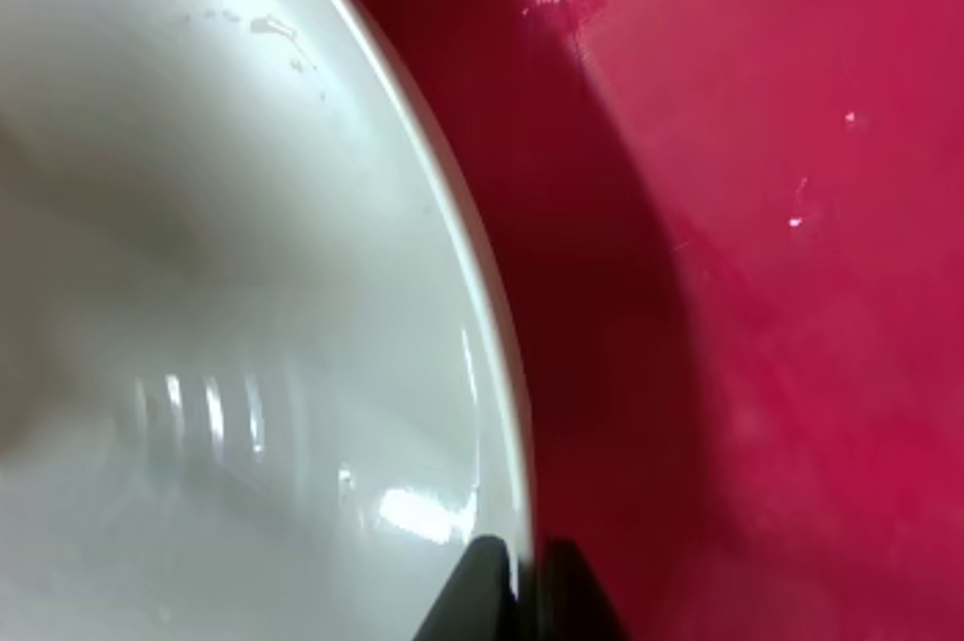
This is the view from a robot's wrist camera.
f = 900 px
> What left-right and up-down translation of the end effector aligns it with the white plate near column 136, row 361, leaving depth alone in centimetres?
5.6 to the left and 0.2 up
> How far forward must the end effector still travel before its fingertips come level with the white plate in centimetres? Leave out the unit.
3.9
